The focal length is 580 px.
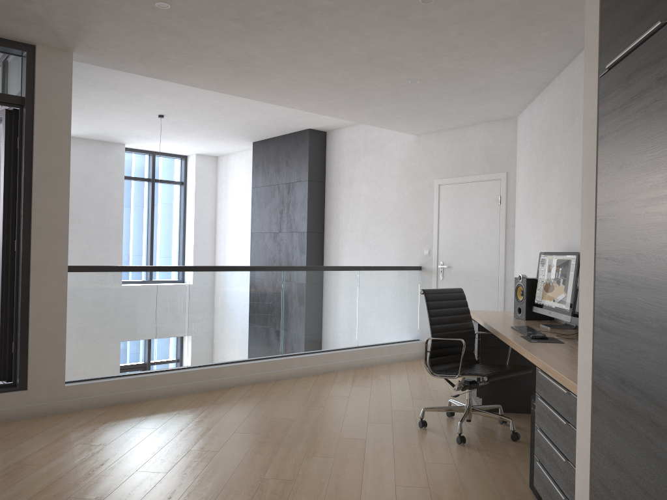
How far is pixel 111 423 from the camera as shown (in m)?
4.08

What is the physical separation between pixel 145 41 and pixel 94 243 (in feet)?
20.2

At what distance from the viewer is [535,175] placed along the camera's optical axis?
5.24 meters

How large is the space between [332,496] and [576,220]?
8.36 feet

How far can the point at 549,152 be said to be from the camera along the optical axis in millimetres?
4818

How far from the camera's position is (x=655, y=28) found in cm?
163

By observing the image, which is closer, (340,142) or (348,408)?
(348,408)

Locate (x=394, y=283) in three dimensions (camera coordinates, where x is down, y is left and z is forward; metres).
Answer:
(0.39, -0.71, 6.71)

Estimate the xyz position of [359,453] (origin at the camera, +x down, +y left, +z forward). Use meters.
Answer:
(1.26, -0.16, 3.59)

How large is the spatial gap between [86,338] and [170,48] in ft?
7.54

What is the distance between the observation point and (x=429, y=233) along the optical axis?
6.90 meters

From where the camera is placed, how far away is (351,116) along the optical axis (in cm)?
615

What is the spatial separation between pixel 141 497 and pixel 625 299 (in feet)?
7.91

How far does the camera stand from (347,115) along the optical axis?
6.13 m

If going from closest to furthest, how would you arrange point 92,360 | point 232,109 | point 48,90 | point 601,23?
point 601,23 < point 48,90 < point 92,360 < point 232,109

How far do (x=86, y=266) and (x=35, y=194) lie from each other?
66 cm

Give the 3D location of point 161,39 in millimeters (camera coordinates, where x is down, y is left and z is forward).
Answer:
(-1465, 1193, 4016)

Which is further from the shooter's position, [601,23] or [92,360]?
[92,360]

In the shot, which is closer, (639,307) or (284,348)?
(639,307)

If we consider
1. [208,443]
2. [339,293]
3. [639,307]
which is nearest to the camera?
[639,307]

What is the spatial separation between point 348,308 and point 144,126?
4315 millimetres

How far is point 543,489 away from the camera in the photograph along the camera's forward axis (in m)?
2.68

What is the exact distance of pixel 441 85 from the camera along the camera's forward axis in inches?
195
